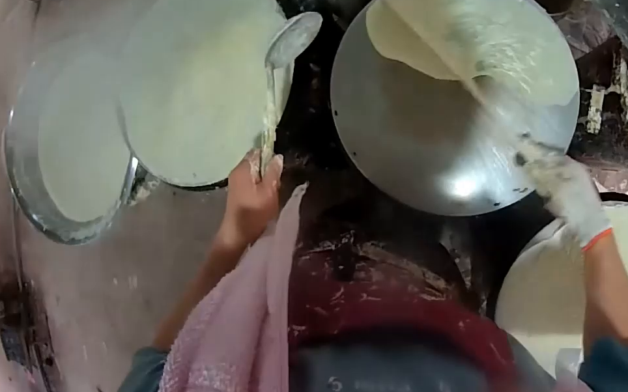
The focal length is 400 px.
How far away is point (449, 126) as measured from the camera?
56.3 cm

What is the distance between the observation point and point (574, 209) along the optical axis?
42.9cm

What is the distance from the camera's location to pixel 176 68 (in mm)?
661

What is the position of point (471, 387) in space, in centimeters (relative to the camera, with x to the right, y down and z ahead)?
(10.1, 13.6, 24.1)

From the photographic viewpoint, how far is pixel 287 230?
32.4cm

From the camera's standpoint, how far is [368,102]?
1.951 feet

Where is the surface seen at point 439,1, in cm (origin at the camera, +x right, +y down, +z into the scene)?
(17.8, -30.0, 54.0)

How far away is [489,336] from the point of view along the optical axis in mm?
319

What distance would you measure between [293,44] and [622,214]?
566 mm

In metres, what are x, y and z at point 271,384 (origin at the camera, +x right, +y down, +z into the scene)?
(-0.028, 0.101, 0.201)

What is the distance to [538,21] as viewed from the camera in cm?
51.1

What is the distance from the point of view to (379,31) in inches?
21.89

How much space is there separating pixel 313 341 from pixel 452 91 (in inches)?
16.69

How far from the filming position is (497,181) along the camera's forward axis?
1.824ft

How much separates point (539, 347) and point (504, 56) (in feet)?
1.544
